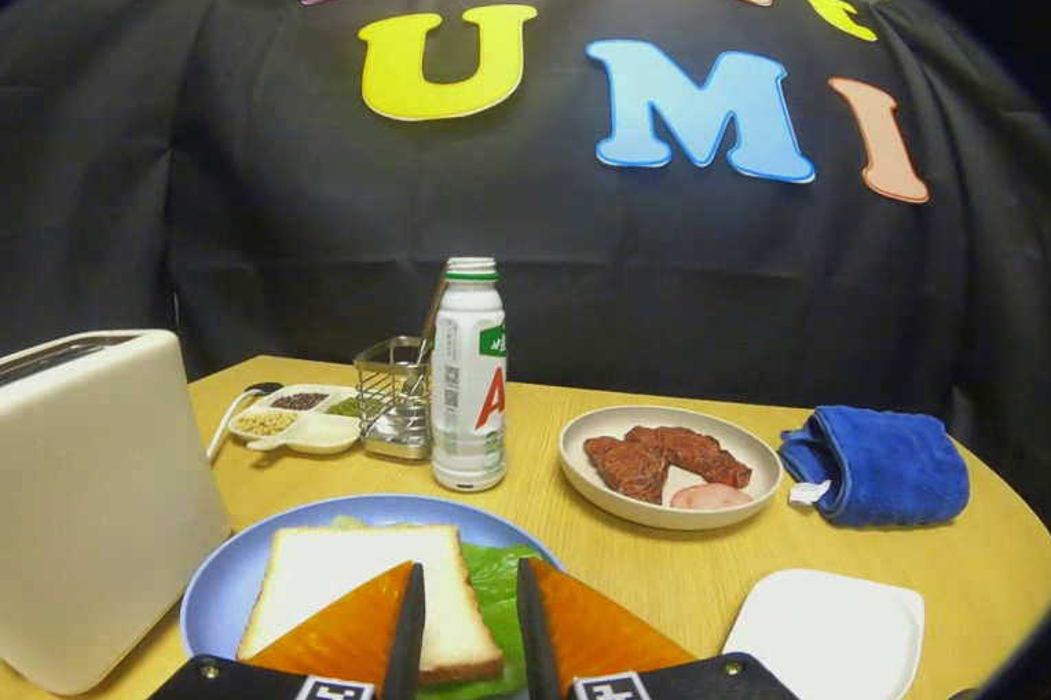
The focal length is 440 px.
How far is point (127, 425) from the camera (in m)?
0.168
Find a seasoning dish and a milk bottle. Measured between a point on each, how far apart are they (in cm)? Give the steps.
Seasoning dish: pixel (297, 417), depth ≈ 45.6 cm
Milk bottle: pixel (469, 373), depth ≈ 33.0 cm
Offset across the image ≈ 19.7 cm
Depth offset = 45.6 - 33.0 = 12.6 cm
Straight-line distance = √(offset across the image² + depth offset²) = √(19.7² + 12.6²) = 23.4 cm
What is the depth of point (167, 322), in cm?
80.3
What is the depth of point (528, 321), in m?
0.662
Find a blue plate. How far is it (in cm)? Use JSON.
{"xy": [220, 604], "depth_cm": 18.5}
